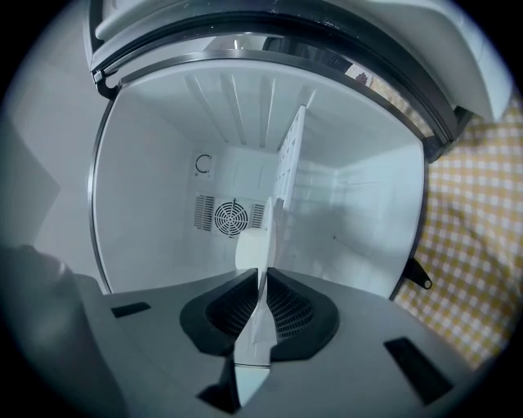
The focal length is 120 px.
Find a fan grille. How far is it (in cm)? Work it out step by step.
Location: (231, 220)
Opposite edges: (218, 228), (243, 208)
Span in the image = √((243 - 218)² + (228 - 208)²) = 32 px
Real span ≈ 7.9 cm
Distance = focal length · real span / span in the image = 120 · 7.9 / 32 = 29.6 cm
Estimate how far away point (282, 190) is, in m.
0.149
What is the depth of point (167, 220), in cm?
23.5
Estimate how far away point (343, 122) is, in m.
0.116
